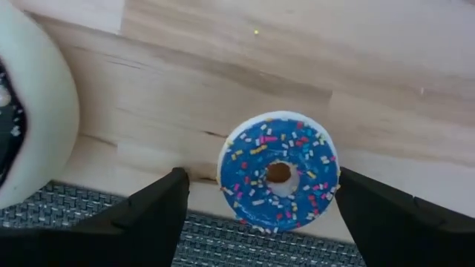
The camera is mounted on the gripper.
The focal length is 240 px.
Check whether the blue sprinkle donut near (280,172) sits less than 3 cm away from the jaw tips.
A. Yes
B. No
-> A
